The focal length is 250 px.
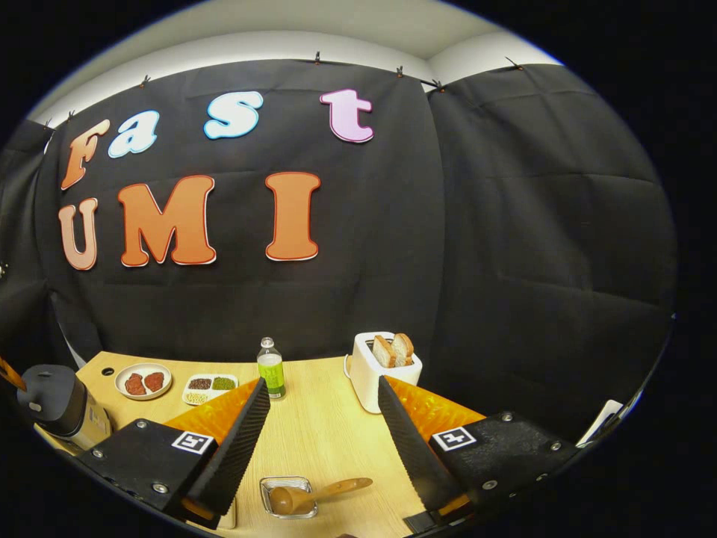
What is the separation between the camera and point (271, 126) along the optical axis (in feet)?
2.023

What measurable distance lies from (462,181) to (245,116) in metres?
0.810

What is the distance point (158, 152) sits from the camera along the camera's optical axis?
0.482m

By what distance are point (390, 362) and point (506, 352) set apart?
44.4cm

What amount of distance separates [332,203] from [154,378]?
855 millimetres

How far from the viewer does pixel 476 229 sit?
0.762 m

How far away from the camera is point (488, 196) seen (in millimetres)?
703

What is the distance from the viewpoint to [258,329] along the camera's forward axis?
27.98 inches

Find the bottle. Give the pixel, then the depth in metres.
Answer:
(271, 368), 0.489 metres

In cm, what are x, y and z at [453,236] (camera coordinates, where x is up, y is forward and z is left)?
(13.8, 85.1, -36.3)

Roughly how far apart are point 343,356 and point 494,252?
2.117 feet

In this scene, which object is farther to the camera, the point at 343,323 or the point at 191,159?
the point at 343,323

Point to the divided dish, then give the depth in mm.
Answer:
[210,387], 492 mm

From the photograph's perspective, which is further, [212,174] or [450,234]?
[450,234]

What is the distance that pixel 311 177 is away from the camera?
0.694 m

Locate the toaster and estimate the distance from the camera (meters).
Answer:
(379,370), 0.453 meters

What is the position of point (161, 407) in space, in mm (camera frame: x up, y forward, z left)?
(-419, 359, 492)

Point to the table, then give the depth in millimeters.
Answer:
(318,441), 378 millimeters

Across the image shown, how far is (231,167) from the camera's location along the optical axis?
0.599m

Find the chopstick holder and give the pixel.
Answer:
[269, 498]

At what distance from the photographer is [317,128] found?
0.674 metres

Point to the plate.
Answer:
(143,380)

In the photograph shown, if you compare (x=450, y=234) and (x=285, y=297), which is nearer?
(x=285, y=297)
